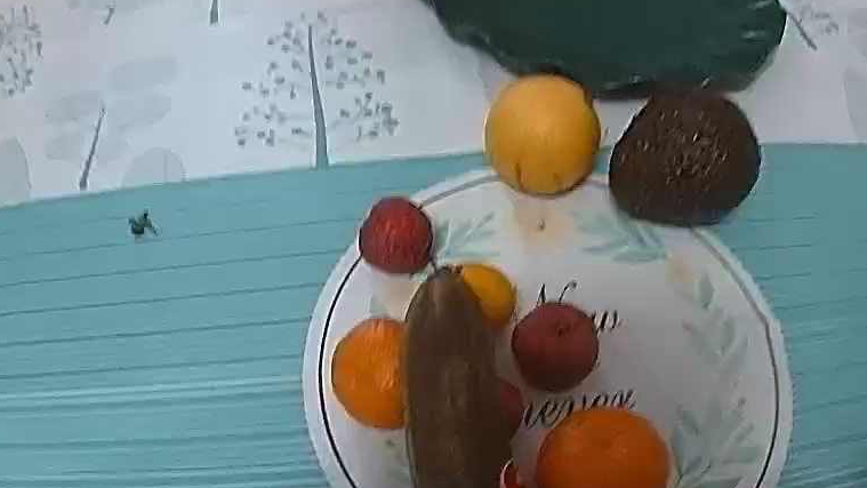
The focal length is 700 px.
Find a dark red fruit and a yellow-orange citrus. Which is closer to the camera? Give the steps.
Dark red fruit: pixel (553, 344), depth: about 25.5 cm
Yellow-orange citrus: pixel (542, 134), depth: about 29.3 cm
Depths: 25.5 < 29.3
Answer: dark red fruit
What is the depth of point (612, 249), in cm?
31.0
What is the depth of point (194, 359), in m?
0.281
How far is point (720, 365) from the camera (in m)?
0.279
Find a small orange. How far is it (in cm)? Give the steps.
Position in the image: (368, 373)
Edges: (366, 320), (366, 426)
Span in pixels = 426 - 320 = 106 px
Actual span: about 3.9 cm
Distance from the camera = focal length * actual span / span in pixels = 700 * 3.9 / 106 = 25.8 cm
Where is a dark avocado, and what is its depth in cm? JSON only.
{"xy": [683, 159], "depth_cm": 27.8}
